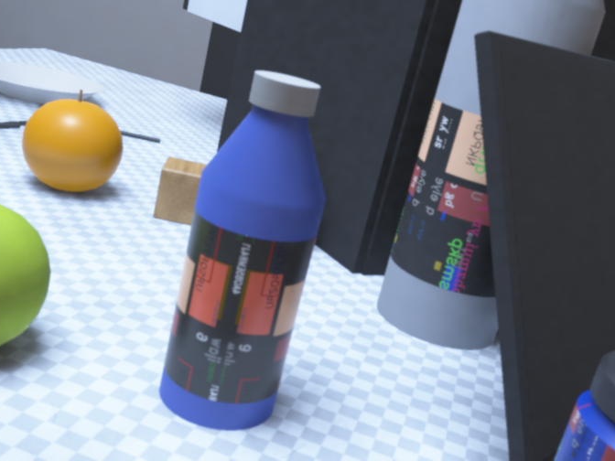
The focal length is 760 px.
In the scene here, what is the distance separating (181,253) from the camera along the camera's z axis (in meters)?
0.565

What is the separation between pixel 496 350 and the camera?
0.530 m

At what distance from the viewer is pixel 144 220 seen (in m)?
0.614

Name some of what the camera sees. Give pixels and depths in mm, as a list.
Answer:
- bottle (246, 262): 336 mm
- plate (37, 80): 1007 mm
- cube (178, 190): 618 mm

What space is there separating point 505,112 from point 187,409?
0.669 feet

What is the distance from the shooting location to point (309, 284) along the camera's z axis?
56.6 cm

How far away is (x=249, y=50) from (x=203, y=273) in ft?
1.544

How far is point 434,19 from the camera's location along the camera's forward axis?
21.74 inches

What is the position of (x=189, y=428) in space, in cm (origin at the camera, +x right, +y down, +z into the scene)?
(-5.5, 9.3, 35.8)

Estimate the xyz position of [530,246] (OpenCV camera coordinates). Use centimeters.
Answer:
(10.7, 0.8, 36.5)

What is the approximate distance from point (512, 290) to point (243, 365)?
12.8cm

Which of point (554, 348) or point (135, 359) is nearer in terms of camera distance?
point (554, 348)

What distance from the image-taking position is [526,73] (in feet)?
1.217

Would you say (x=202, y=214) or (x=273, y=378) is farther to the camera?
(x=273, y=378)

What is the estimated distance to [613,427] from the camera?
10.15 inches

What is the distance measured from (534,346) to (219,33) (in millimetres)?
1785

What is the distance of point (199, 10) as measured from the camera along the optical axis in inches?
37.07

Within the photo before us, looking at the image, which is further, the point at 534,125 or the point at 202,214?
the point at 534,125
